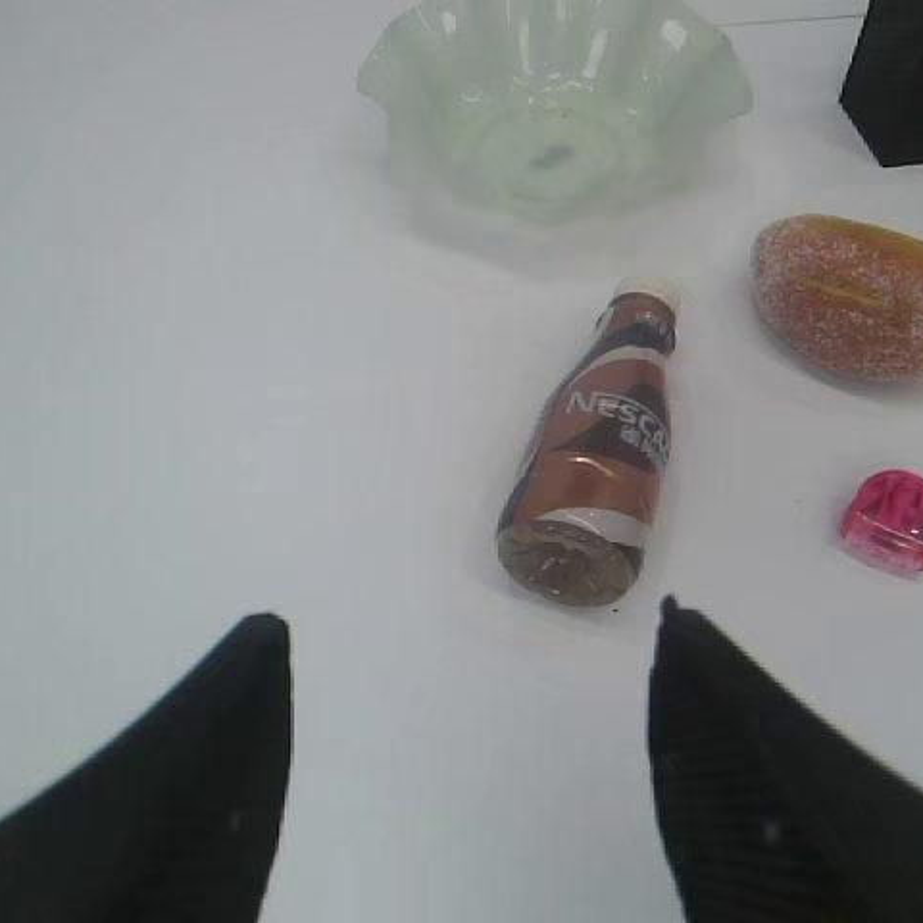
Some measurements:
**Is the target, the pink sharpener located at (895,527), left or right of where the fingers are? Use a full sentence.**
To center on the pink sharpener located at (895,527), the arm must translate right.

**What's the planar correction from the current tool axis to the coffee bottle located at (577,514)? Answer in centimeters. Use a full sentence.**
The sideways and vertical offset from the gripper's axis to the coffee bottle located at (577,514) is 4.2 centimeters to the right and 8.1 centimeters down.

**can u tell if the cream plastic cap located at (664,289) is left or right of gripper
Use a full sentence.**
To grasp the cream plastic cap located at (664,289), the jaws have to slide right.

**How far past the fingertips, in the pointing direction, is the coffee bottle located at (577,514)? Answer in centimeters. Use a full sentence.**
In the gripper's forward direction, the gap from the tips to the coffee bottle located at (577,514) measures 21.3 centimeters.

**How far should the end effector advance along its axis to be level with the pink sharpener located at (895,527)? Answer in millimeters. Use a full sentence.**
Along where the gripper points, the separation between its tips and the pink sharpener located at (895,527) is 250 millimeters.

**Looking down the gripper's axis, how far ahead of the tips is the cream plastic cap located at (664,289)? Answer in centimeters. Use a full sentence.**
The remaining forward travel before the fingers are even with the cream plastic cap located at (664,289) is 34.0 centimeters.

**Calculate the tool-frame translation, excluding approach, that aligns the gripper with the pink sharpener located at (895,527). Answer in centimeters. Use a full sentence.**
The sideways and vertical offset from the gripper's axis to the pink sharpener located at (895,527) is 17.6 centimeters to the right and 10.5 centimeters down.

